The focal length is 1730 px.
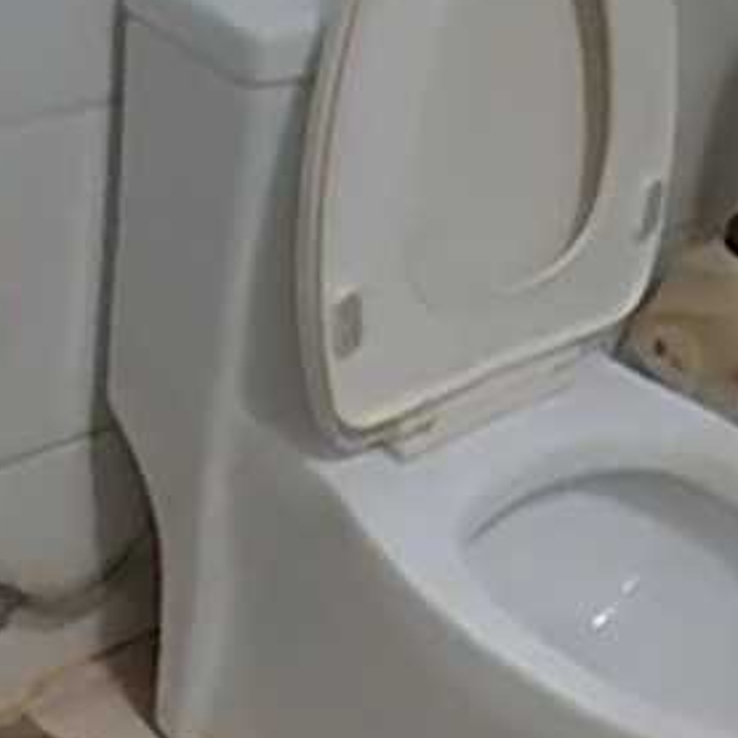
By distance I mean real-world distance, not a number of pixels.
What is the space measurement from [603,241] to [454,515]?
8.75 inches

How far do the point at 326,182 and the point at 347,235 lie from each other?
4.0 centimetres

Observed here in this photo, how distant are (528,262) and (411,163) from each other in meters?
0.148

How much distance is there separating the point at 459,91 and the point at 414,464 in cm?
25.4

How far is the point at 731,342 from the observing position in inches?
63.54

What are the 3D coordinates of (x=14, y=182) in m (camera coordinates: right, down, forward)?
(-0.244, -0.127, 1.203)

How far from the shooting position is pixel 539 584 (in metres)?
1.273

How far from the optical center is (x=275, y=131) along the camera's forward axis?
1.091 m

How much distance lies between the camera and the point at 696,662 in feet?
4.385

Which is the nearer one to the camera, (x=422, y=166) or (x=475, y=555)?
(x=422, y=166)

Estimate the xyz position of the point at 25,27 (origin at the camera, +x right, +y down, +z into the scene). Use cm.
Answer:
(-22.6, -22.2, 116.1)

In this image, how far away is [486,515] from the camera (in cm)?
124.5

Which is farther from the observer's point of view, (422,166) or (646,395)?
(646,395)

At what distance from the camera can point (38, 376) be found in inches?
50.19

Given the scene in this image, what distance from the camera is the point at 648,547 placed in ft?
4.333

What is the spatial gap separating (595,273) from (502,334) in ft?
0.297

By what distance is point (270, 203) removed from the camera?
3.592 feet

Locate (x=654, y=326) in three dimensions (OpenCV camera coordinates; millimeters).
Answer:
(263, -38, 1630)

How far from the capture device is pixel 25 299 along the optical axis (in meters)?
1.239

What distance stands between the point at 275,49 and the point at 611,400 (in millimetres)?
384
